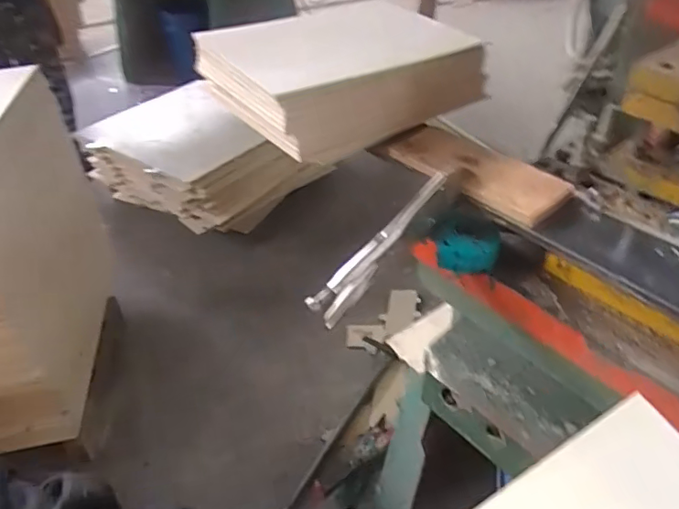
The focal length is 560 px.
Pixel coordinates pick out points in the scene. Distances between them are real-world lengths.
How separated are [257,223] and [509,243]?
1.590 m

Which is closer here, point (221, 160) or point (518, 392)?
point (518, 392)

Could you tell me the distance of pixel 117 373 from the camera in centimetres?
152.3

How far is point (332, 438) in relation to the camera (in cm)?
141.0

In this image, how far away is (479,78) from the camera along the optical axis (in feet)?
2.490

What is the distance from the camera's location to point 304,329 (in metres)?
1.595

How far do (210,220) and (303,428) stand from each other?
0.845 m

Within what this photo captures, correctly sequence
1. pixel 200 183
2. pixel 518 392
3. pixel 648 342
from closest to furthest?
pixel 648 342
pixel 518 392
pixel 200 183

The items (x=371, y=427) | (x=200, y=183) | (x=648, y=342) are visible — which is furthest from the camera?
(x=200, y=183)

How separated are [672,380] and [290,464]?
107.3 cm

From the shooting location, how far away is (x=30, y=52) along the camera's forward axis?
212.7cm

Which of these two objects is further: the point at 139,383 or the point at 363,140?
the point at 139,383

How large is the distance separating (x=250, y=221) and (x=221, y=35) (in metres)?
1.274

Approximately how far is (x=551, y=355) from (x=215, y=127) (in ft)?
6.054

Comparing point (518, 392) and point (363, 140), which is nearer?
point (518, 392)

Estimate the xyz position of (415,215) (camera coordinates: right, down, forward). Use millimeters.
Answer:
(84, -43, 605)

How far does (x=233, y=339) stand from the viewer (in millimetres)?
1614

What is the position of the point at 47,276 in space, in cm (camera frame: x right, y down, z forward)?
(-88.6, 6.4, 175.2)

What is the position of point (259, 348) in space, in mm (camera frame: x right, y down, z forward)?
(-219, 257, 1558)

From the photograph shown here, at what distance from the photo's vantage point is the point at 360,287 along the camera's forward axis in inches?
23.04

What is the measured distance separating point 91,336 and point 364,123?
136.1 centimetres

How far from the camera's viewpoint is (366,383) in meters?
1.483

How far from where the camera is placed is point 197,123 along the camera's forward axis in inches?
89.48
